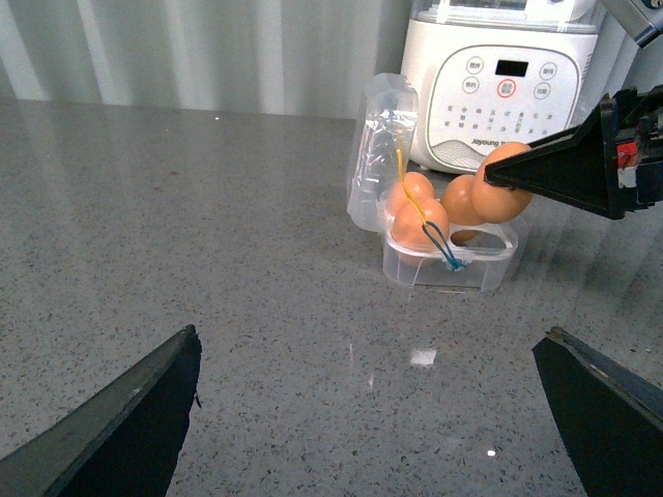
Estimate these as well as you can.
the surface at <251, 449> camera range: 20 cm
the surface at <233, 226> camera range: 39 cm
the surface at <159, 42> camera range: 69 cm
